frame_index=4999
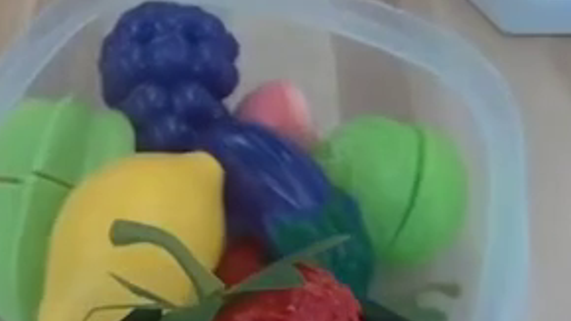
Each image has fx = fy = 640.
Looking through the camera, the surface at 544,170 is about 255 millimeters away.
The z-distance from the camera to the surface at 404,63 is 229 millimeters.
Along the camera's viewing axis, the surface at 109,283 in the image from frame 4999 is 153 millimeters out.
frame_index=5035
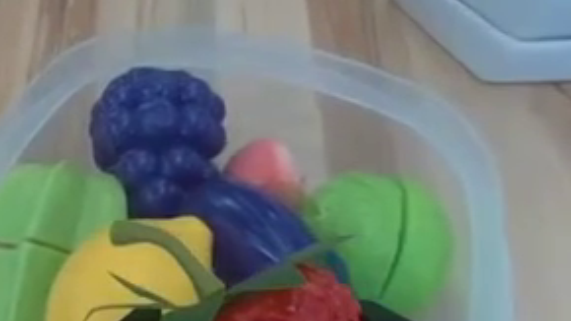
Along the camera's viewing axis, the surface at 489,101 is 290 millimeters out.
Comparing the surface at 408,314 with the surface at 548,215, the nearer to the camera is the surface at 408,314.
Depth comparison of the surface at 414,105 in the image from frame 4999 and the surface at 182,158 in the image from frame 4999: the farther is the surface at 414,105 in the image from frame 4999.
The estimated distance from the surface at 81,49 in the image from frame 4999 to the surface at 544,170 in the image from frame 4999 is 177 millimeters.
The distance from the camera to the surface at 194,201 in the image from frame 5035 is 194 millimeters.
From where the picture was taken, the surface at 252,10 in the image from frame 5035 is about 315 millimeters away.
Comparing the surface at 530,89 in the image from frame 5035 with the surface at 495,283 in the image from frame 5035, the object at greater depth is the surface at 530,89 in the image from frame 5035.
